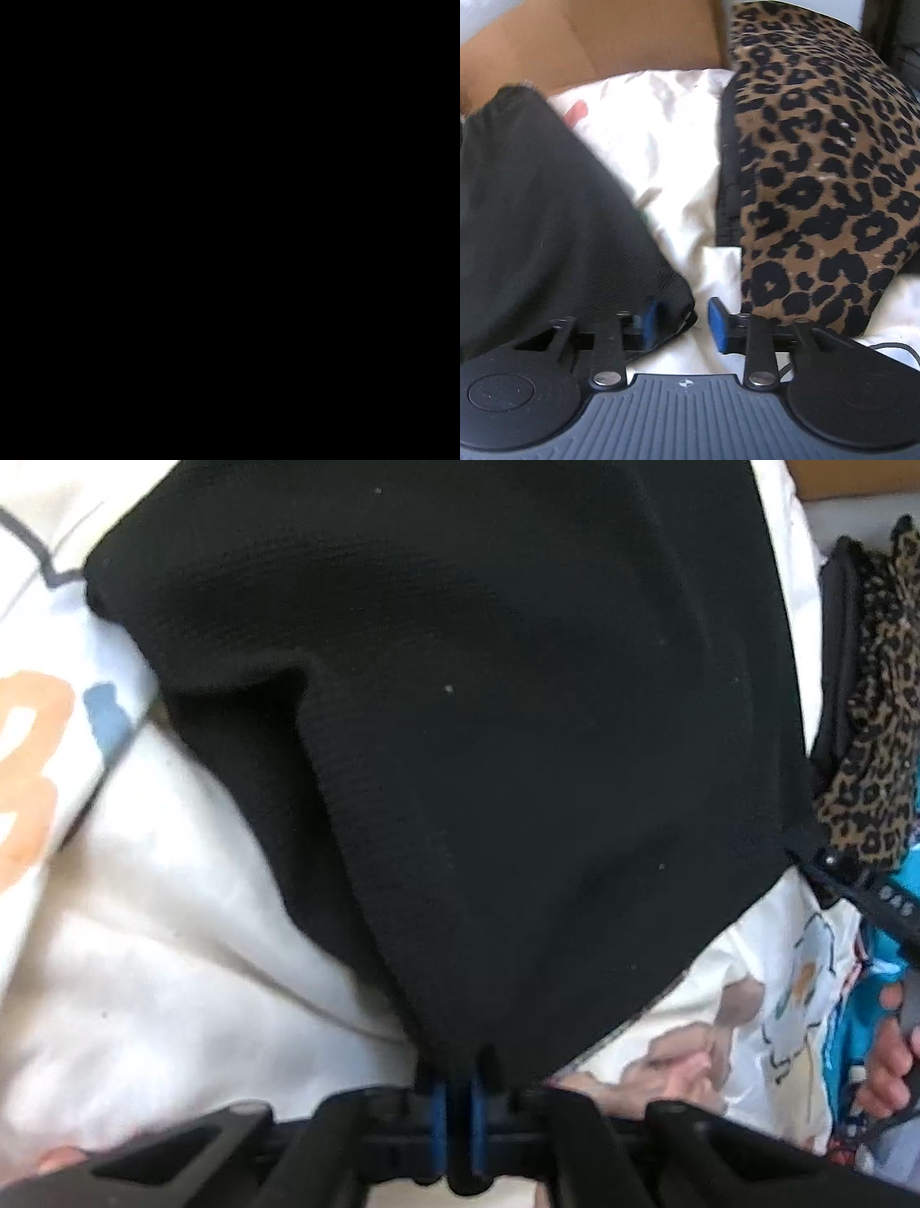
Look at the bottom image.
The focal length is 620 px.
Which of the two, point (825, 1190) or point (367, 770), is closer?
point (825, 1190)

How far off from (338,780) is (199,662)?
3.5 cm

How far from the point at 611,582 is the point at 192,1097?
0.614 feet

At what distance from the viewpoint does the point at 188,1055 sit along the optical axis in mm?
105

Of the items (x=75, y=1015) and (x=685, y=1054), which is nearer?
(x=75, y=1015)

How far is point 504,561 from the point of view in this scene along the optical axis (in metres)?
0.153

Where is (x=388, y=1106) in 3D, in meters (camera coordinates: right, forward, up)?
(-0.013, 0.100, -0.048)

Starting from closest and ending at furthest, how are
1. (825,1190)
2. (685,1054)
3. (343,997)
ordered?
(825,1190) → (343,997) → (685,1054)

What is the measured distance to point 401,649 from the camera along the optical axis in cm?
13.7

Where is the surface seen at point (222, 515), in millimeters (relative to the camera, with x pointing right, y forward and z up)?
(-47, 104, 66)

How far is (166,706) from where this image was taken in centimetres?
10.3

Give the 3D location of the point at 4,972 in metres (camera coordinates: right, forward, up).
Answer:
(-0.073, 0.075, -0.019)

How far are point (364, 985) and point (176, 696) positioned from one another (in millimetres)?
71

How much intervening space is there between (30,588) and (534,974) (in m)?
0.156

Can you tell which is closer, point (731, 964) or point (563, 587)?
point (563, 587)

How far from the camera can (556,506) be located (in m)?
0.170

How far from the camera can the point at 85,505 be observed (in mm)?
95

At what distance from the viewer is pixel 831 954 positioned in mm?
419

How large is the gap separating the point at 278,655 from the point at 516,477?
0.330ft

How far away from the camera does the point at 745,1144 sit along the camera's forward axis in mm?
74

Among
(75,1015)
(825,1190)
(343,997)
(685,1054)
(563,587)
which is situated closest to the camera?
(825,1190)

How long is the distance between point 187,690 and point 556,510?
128 mm

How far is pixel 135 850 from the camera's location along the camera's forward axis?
0.315ft
